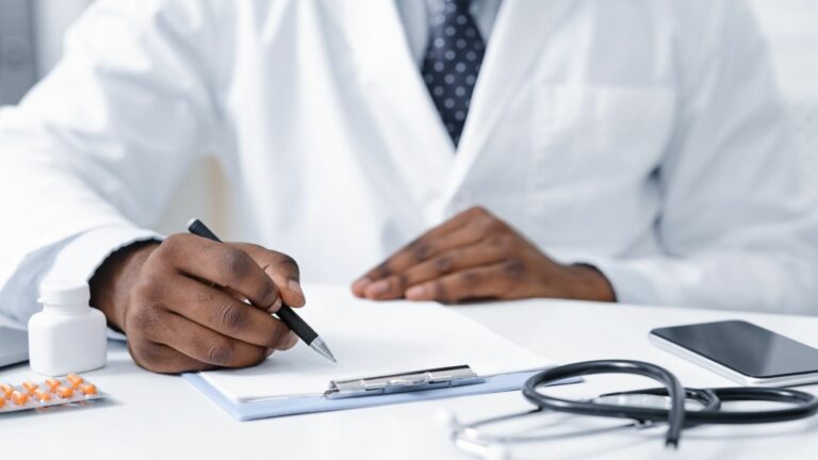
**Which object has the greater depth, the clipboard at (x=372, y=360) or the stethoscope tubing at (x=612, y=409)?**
Seen from the camera, of the clipboard at (x=372, y=360) and the stethoscope tubing at (x=612, y=409) the further one is the clipboard.

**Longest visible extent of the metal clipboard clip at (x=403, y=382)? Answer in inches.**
In the real world, the longest dimension of the metal clipboard clip at (x=403, y=382) is about 3.7 inches.

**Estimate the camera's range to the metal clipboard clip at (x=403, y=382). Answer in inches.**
The camera sees the metal clipboard clip at (x=403, y=382) at a depth of 36.5 inches.

